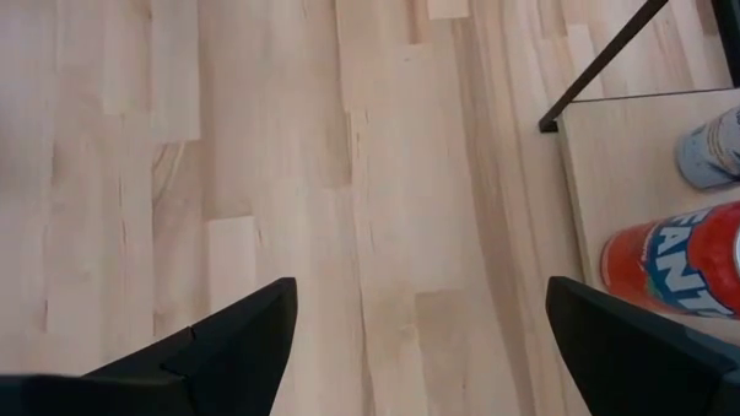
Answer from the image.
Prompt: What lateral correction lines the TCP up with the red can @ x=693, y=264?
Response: Right 155 millimeters

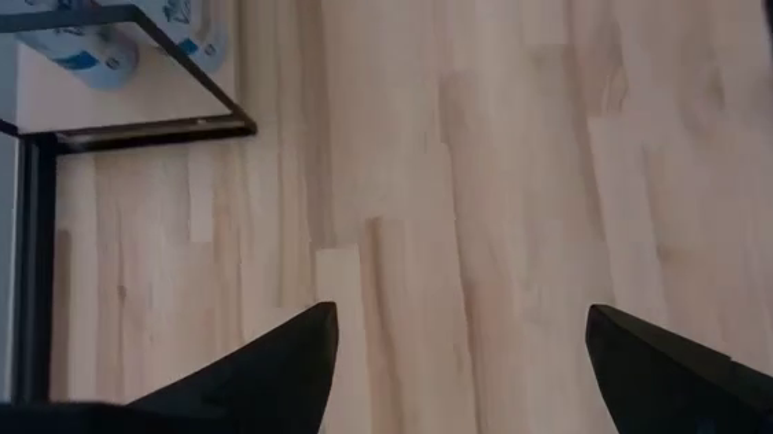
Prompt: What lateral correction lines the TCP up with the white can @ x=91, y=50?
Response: Left 286 millimeters

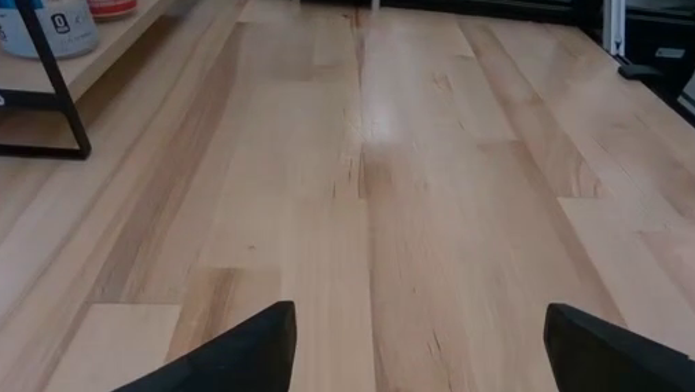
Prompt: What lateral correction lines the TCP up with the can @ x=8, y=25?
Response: Left 244 millimeters

